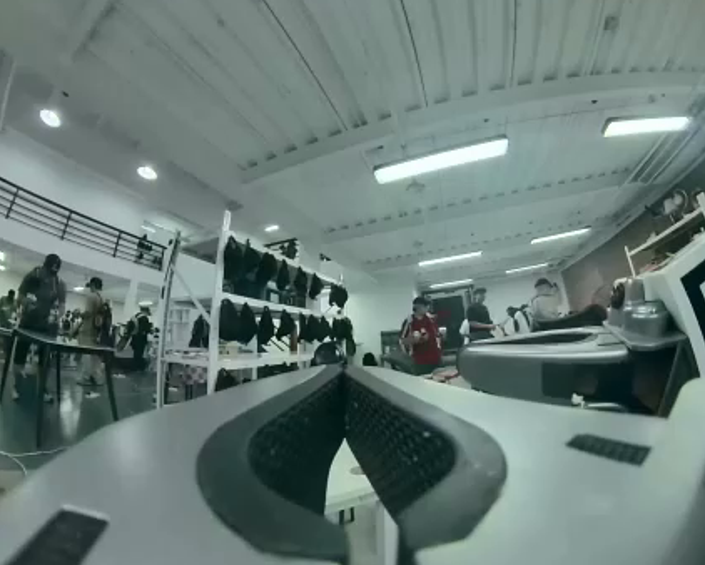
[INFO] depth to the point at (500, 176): 286.2 cm
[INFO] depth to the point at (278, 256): 209.5 cm
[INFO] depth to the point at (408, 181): 292.0 cm
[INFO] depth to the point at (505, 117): 187.6 cm
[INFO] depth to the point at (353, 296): 573.4 cm
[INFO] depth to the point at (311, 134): 206.1 cm
